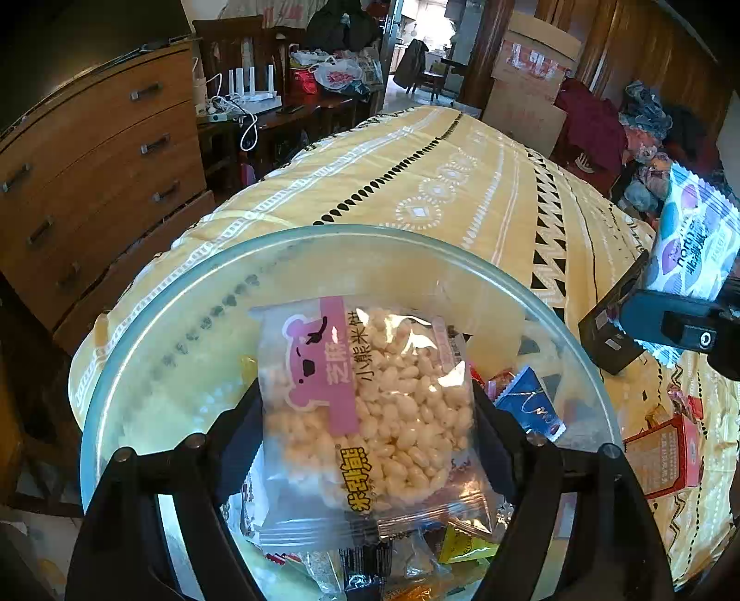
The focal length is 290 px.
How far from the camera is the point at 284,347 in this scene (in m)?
0.098

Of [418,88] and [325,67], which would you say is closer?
[325,67]

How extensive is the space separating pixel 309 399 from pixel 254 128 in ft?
3.730

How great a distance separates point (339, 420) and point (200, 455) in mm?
46

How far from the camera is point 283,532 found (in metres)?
0.071

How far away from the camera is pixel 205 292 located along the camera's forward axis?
0.165m

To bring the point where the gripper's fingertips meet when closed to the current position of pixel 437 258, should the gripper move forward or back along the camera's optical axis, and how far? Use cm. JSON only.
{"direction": "forward", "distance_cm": 10.1}

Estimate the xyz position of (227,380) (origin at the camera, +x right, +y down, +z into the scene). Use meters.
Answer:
(-0.130, 0.066, 0.233)

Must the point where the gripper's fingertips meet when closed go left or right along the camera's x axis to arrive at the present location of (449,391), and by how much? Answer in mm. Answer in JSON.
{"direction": "right", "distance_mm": 29}

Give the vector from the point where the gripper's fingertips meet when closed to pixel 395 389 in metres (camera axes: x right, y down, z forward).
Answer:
(0.009, -0.007, -0.037)

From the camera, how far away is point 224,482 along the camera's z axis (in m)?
0.061

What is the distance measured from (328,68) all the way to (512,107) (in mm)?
1042

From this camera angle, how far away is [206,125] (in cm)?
78.3

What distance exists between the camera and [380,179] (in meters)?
0.472

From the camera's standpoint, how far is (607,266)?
1.683 ft

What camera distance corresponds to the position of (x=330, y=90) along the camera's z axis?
1246 millimetres

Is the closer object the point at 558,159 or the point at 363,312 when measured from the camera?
the point at 363,312

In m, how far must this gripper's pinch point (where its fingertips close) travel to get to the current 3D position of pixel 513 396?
0.114

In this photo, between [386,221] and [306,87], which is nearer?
[386,221]

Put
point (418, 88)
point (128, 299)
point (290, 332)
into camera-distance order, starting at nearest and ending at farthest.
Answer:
point (290, 332)
point (128, 299)
point (418, 88)

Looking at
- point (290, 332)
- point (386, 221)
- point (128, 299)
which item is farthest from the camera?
point (386, 221)

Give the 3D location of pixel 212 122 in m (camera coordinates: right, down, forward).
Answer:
(-0.599, -0.712, 0.793)

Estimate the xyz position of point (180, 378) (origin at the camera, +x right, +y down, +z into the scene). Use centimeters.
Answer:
(-17.3, 6.4, 21.3)

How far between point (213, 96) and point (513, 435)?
131.2 centimetres

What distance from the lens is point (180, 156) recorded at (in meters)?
0.687

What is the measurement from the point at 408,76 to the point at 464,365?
455.3cm

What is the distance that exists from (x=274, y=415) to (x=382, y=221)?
363mm
